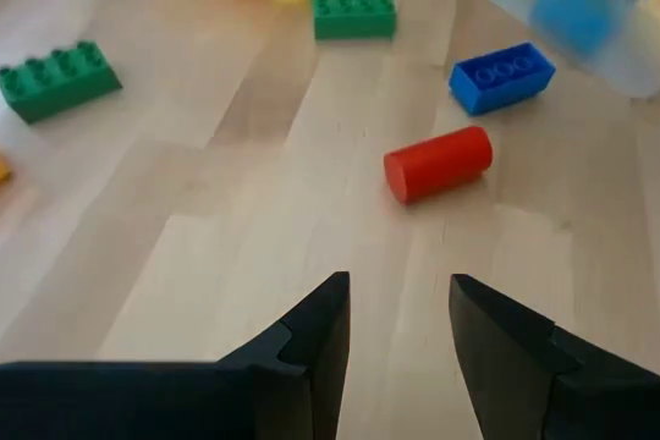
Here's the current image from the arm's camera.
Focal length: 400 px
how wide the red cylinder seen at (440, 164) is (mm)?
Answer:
Roughly 33 mm.
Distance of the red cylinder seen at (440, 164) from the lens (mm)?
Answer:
It's roughly 225 mm from the lens.
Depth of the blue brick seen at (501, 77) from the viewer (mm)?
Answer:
Maybe 269 mm.
